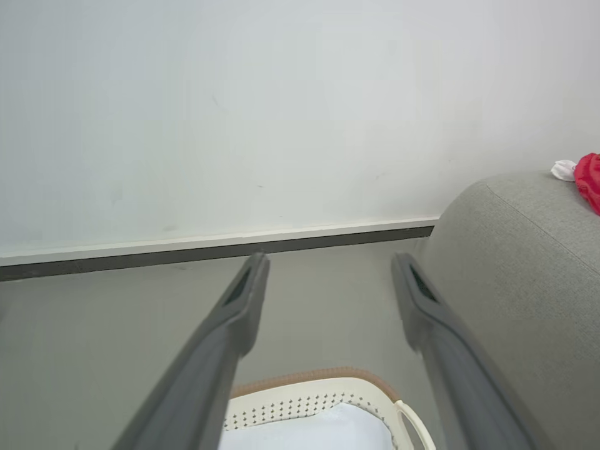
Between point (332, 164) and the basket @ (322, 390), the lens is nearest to the basket @ (322, 390).
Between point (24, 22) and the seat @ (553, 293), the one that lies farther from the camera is point (24, 22).
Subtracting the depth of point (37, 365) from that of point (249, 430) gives -0.12 meters.
